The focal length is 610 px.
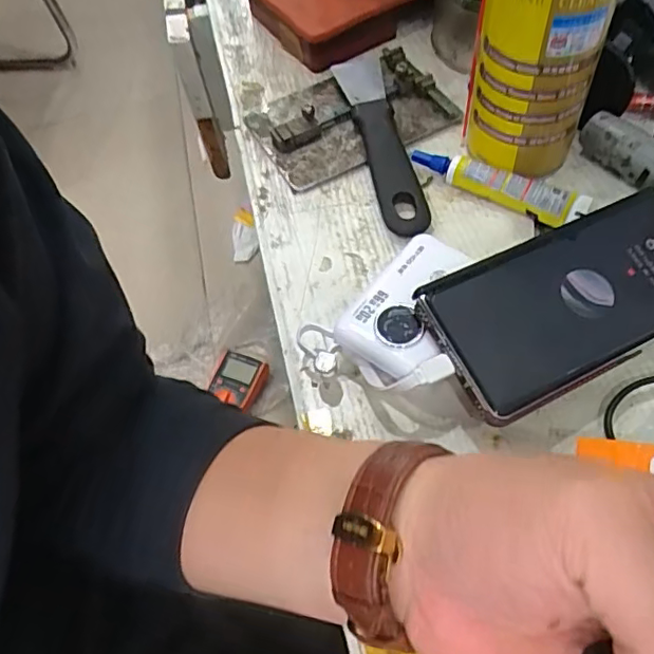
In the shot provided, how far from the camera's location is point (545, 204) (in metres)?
0.359

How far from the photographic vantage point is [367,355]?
306mm

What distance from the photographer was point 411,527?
178 mm

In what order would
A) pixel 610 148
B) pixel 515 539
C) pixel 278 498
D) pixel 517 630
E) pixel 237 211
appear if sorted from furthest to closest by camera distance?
pixel 237 211
pixel 610 148
pixel 278 498
pixel 517 630
pixel 515 539

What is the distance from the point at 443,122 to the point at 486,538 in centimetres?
32.8

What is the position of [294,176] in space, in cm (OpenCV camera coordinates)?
(-2.1, -9.8, 40.4)

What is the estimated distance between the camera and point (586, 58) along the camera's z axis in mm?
311

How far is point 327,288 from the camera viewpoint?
35.7 cm

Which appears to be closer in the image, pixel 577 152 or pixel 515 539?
pixel 515 539

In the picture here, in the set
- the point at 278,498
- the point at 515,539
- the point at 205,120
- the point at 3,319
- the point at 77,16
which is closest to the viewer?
the point at 515,539

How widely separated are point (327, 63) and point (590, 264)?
0.866 ft

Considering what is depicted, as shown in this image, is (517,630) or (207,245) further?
(207,245)

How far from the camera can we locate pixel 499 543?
0.152 m

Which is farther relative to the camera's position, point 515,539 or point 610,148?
point 610,148

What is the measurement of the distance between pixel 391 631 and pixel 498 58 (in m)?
0.287

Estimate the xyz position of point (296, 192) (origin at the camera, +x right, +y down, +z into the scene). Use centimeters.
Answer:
(-1.9, -8.7, 39.8)

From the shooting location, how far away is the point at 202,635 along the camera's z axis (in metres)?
0.388

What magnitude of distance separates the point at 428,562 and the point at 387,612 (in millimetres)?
21

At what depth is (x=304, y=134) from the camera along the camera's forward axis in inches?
16.19

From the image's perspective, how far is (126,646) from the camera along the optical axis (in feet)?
1.217

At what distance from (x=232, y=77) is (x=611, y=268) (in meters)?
0.311

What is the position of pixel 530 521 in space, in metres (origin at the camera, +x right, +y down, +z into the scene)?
(0.049, 0.047, 0.147)

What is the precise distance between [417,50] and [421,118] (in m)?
0.095
